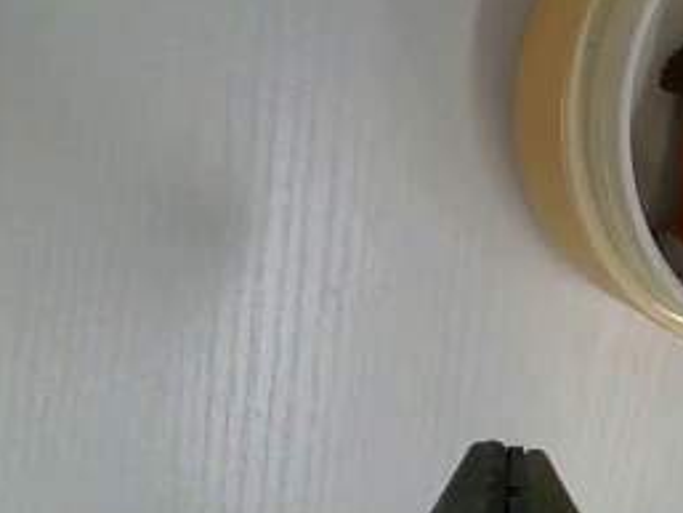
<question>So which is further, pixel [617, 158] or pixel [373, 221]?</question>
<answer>Pixel [373, 221]</answer>
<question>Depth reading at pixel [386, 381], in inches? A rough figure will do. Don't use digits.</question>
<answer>Ten inches</answer>
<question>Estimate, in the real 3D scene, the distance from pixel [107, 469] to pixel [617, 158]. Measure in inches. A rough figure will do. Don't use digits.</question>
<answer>Five inches</answer>
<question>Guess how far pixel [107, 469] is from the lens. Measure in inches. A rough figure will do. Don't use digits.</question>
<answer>Ten inches</answer>
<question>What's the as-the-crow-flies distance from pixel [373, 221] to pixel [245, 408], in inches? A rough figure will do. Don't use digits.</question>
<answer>Two inches</answer>
